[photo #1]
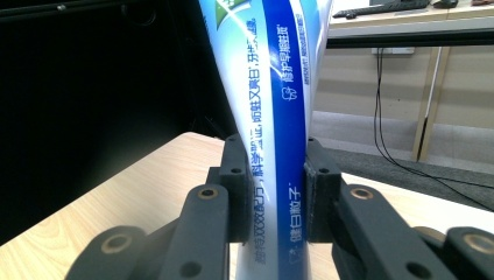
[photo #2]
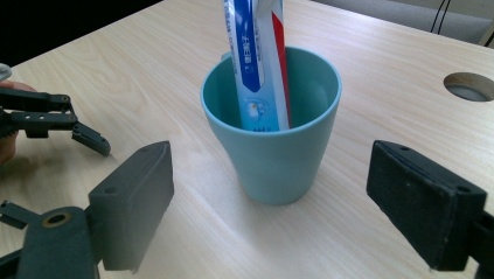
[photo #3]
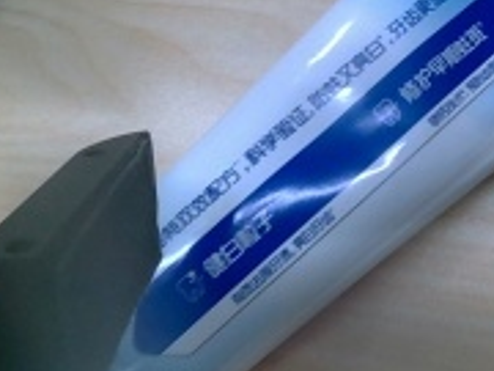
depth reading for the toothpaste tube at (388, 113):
11.1 cm.
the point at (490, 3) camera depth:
11.7 cm.
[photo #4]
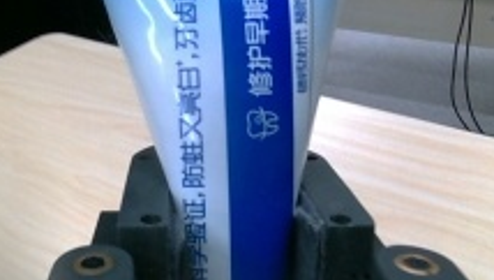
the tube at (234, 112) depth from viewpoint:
8.1 cm.
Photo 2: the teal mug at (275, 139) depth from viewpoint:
13.2 cm.
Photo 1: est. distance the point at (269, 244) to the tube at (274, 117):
4.3 cm.
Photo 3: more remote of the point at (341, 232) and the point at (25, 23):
The point at (25, 23).
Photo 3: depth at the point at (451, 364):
12.3 cm.
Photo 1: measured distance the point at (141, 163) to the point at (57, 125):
69.0 cm.
